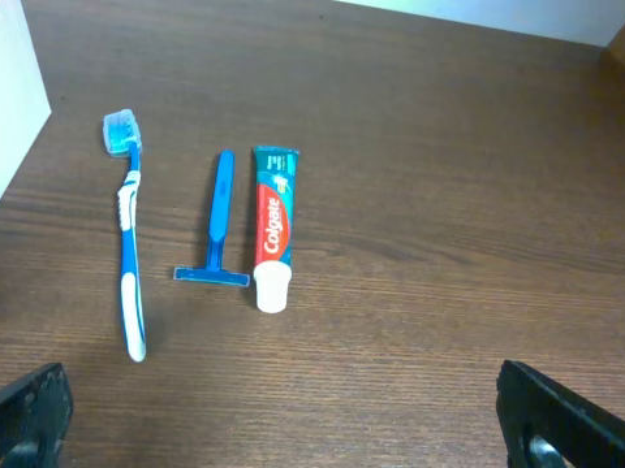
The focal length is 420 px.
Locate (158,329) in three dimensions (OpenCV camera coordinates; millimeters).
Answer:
(-84, 52, 222)

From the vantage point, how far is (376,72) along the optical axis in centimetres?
46.2

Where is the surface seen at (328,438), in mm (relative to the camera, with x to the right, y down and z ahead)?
(8, 101, 210)

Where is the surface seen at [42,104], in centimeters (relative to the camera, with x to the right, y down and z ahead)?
(-19.6, -9.4, 28.8)

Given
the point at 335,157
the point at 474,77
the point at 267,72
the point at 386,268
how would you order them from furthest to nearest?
1. the point at 474,77
2. the point at 267,72
3. the point at 335,157
4. the point at 386,268

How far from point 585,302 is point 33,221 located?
1.227 feet

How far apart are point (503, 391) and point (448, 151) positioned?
328mm

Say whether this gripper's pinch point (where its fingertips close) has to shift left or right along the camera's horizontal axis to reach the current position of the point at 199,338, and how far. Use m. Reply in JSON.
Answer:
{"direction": "left", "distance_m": 0.052}

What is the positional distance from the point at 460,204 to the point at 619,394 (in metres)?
0.159

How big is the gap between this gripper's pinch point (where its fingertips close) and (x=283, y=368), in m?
0.138

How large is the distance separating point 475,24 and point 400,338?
0.541 metres

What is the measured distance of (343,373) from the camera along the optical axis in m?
0.234

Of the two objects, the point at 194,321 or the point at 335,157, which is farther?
the point at 335,157

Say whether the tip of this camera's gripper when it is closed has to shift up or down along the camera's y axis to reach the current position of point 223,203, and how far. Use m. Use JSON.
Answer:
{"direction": "up", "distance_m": 0.055}

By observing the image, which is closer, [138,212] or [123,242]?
[123,242]

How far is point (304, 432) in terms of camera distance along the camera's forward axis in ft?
0.687

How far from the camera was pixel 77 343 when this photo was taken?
0.206m

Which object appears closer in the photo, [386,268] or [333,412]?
[333,412]

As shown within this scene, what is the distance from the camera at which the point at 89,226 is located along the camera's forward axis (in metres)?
0.251

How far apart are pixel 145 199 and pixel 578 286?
31.4cm

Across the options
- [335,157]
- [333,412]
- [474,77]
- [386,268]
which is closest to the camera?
[333,412]

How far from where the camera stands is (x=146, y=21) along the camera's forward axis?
0.424 metres

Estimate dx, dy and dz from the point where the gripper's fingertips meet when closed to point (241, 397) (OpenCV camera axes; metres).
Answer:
(-0.027, 0.048, 0.117)

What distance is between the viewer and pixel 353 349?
0.804ft

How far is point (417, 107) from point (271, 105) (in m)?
0.153

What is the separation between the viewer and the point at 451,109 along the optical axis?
1.462ft

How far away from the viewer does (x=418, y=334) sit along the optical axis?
0.263 m
